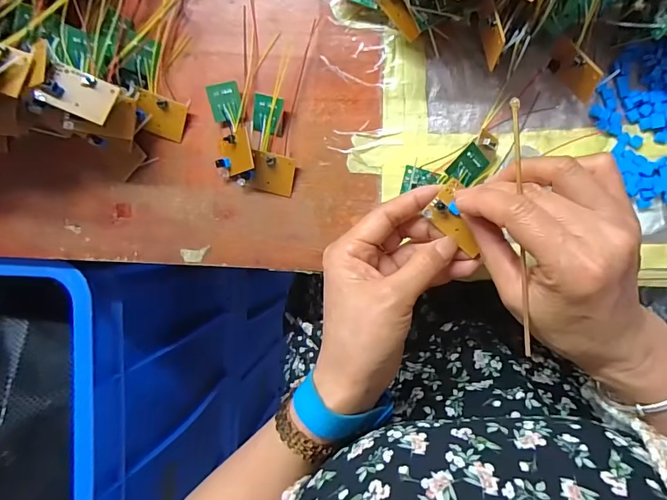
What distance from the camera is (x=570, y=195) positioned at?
0.215 meters

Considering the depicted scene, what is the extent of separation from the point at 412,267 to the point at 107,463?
1.286ft

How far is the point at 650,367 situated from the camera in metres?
0.231

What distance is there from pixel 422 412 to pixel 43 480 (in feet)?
1.318

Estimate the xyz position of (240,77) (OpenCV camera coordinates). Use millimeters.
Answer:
(-74, -139, 351)

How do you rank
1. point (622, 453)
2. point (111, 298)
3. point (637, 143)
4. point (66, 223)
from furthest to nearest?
point (111, 298)
point (66, 223)
point (637, 143)
point (622, 453)

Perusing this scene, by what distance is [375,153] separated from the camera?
33.6 centimetres

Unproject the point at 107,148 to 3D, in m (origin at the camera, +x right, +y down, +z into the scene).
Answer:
(-0.187, -0.085, 0.376)

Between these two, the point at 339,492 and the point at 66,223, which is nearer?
the point at 339,492

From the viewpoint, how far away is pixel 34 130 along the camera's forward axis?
0.371 m

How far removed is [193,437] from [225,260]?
36.8cm

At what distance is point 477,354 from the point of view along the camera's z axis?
34.7 centimetres

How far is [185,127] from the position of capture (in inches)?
14.37

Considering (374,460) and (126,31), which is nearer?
(374,460)

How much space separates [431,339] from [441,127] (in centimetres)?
19.0

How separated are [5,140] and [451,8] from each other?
1.256 ft

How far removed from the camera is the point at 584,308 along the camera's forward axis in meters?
0.203

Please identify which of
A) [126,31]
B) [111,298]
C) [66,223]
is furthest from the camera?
[111,298]

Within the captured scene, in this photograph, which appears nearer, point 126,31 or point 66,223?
point 126,31

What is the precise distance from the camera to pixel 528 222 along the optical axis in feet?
0.670

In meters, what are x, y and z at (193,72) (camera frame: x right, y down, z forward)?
(-0.113, -0.147, 0.362)

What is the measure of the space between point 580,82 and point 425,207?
0.141 meters

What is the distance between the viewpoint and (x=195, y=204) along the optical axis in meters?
0.367
